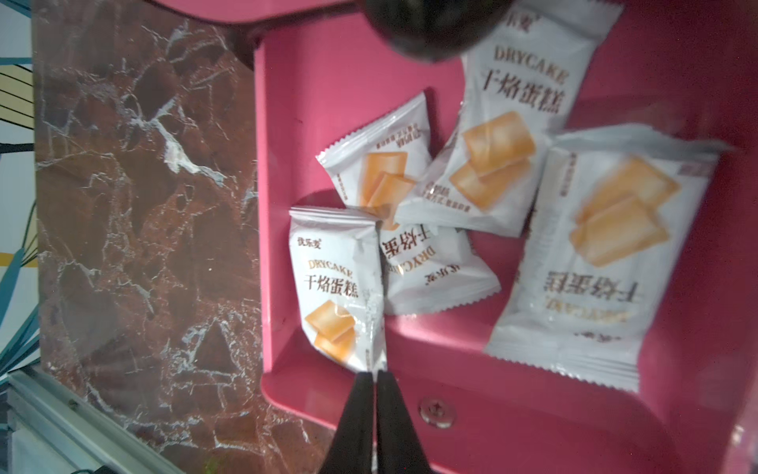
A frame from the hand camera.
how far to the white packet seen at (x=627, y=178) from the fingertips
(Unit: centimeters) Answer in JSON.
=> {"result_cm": 10.3}
